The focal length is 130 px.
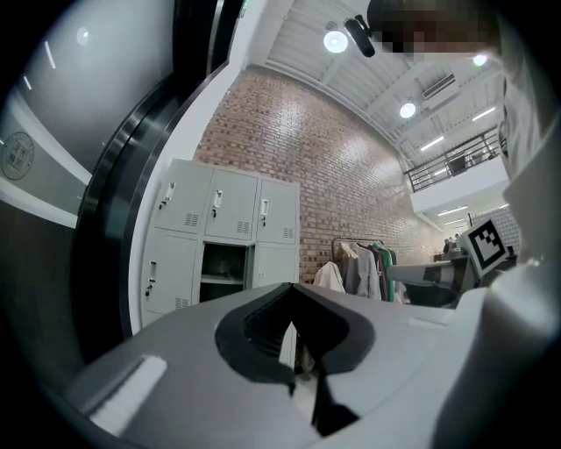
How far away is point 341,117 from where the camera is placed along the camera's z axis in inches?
98.76

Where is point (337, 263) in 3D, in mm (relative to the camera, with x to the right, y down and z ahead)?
(546, 417, 1170)

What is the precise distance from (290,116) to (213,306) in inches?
100.25

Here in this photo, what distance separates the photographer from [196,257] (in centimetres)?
57.7

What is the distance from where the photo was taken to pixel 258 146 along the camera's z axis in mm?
1482

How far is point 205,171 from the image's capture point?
2.368ft

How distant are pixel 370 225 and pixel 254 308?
7.439ft

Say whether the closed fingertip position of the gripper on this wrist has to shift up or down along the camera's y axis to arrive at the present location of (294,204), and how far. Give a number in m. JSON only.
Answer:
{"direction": "up", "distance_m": 0.157}

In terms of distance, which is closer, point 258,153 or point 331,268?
point 331,268

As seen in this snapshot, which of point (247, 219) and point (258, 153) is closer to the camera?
point (247, 219)

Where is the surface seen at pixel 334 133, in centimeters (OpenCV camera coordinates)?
(102.5, -164.7, 216.1)

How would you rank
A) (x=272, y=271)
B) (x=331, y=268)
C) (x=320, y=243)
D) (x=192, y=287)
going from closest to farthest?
(x=192, y=287) → (x=272, y=271) → (x=331, y=268) → (x=320, y=243)

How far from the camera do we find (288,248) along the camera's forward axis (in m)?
0.782

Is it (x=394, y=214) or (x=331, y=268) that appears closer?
(x=331, y=268)

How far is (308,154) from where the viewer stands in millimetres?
1731

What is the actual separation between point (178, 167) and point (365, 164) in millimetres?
2926

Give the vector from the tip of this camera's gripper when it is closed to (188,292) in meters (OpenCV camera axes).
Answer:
(-0.449, 0.293, 0.398)

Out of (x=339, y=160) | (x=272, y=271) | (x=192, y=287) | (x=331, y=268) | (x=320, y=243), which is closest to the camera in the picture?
(x=192, y=287)

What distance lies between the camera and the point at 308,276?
4.162 ft

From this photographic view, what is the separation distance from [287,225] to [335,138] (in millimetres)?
2218

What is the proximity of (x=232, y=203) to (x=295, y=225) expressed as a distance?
41.5 centimetres

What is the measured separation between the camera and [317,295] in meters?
0.081

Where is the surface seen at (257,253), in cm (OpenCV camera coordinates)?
(-12.5, 18.2, 68.7)

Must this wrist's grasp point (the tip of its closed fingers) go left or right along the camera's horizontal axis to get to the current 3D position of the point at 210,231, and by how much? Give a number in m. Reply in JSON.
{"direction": "left", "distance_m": 0.373}

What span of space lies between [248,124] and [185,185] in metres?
1.405

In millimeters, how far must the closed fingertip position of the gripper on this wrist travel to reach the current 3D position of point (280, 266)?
653

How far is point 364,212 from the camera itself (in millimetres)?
1851
